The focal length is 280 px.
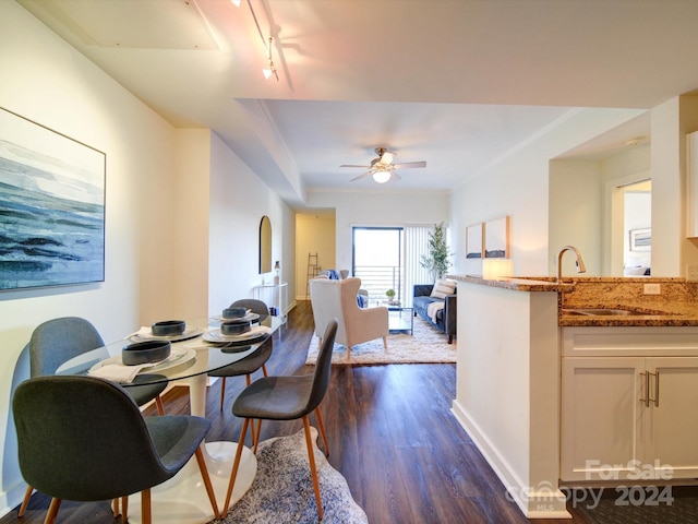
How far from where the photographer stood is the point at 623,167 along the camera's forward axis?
3.01 meters

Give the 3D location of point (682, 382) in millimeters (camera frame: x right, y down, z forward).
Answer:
(1741, 630, 1459)

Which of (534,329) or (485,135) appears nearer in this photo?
(534,329)

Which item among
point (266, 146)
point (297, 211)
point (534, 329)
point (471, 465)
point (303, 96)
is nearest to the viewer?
point (534, 329)

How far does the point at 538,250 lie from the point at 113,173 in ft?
13.9

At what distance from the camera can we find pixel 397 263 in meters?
6.67

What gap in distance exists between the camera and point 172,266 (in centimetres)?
262

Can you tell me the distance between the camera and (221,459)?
5.29ft

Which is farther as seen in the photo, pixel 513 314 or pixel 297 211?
pixel 297 211

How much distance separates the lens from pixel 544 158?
327 cm

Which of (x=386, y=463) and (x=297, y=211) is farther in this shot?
(x=297, y=211)

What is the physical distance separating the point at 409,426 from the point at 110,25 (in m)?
3.03

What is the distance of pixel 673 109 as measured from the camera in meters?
2.07

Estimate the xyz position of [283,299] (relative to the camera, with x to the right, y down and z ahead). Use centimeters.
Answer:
(-135, 77, 573)

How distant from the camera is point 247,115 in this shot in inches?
93.5

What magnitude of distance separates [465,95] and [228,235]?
2.62 m

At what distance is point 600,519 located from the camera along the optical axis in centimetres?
134

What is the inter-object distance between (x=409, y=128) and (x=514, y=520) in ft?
11.2

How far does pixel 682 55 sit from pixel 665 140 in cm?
70

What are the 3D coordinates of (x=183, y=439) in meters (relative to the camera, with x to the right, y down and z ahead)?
(-0.68, 0.73, 1.14)

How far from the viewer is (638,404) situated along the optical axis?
1445 mm

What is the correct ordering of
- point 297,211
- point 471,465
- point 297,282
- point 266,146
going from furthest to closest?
1. point 297,282
2. point 297,211
3. point 266,146
4. point 471,465

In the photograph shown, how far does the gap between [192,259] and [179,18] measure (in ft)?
6.00
